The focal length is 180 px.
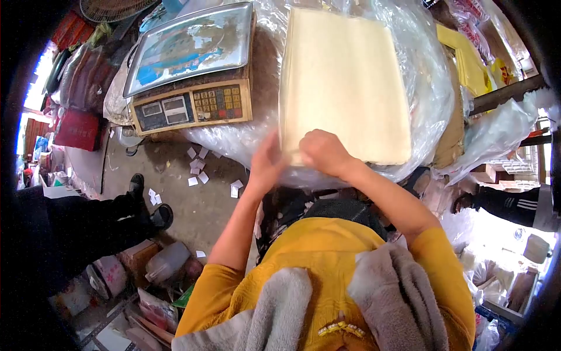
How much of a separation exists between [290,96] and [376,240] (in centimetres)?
37.5

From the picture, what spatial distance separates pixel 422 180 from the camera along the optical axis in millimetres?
451

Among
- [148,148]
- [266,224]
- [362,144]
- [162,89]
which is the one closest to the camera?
[162,89]

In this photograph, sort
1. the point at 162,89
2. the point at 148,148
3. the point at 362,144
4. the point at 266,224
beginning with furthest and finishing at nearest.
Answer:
1. the point at 148,148
2. the point at 266,224
3. the point at 362,144
4. the point at 162,89

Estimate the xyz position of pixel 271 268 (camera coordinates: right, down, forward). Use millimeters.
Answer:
(-31, 147, 246)

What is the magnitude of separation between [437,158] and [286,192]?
478 mm

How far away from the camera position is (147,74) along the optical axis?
272mm

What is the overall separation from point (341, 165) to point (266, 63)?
0.321 metres

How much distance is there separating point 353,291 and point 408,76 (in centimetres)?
56.4

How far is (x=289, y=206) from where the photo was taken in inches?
18.26

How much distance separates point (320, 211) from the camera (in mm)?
446

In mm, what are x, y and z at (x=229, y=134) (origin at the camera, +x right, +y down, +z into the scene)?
(-141, -85, 387)

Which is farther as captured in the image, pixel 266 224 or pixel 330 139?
pixel 266 224

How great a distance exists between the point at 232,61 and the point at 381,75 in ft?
1.276

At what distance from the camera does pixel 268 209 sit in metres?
0.456

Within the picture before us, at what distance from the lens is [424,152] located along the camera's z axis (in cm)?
38.8

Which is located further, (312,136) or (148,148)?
(148,148)

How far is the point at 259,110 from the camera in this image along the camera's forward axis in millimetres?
398

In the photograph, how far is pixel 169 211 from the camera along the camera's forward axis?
2.711 ft

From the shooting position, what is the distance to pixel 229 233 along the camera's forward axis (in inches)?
12.83

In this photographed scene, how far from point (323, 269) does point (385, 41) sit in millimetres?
638

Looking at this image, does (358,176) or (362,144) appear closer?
(358,176)

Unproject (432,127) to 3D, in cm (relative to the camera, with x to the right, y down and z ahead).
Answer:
(40.1, -12.7, 38.4)
